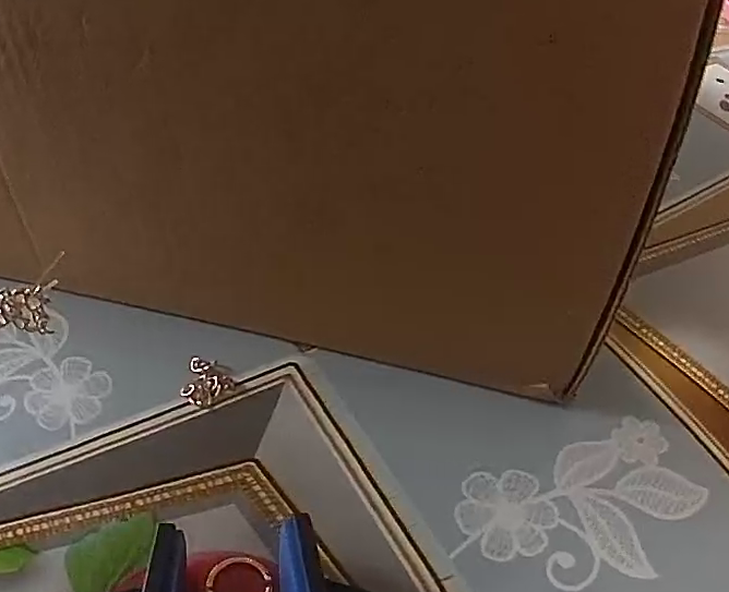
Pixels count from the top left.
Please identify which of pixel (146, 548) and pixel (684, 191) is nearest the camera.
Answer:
Pixel (146, 548).
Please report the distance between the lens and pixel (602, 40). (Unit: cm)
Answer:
Roughly 9.3 cm.
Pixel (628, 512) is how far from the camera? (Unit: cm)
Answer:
Roughly 13.4 cm.
